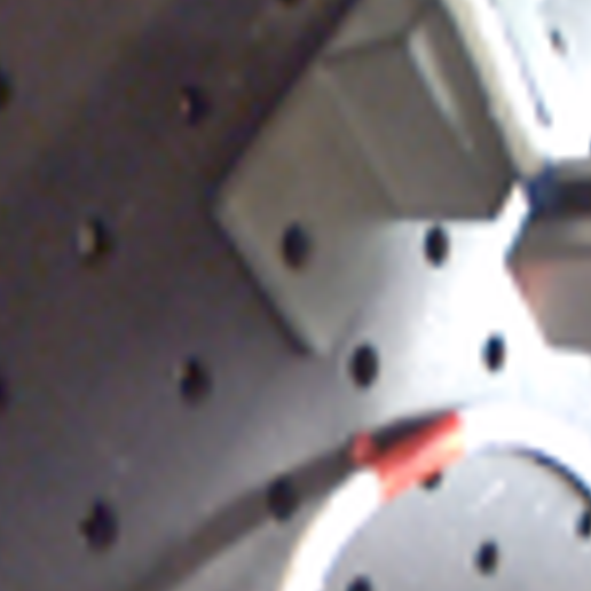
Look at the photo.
**Question:** The spot at [27, 122] and the spot at [334, 405]: which of them is farther from the lens?
1) the spot at [27, 122]
2) the spot at [334, 405]
**Answer:** 2)

**Question:** Taking the spot at [43, 35] as the closer one, how much farther is the spot at [429, 319]?
1) 188 millimeters
2) 44 millimeters
3) 21 millimeters
4) 91 millimeters
**Answer:** 2)

**Question:** Where along the depth axis is the grey angle fixture at [366, 122], counting from the camera?
1) 94 millimeters
2) 147 millimeters
**Answer:** 2)

**Question:** Camera-to-spot at [51, 334] range?
1) 128 millimeters
2) 196 millimeters
**Answer:** 1)

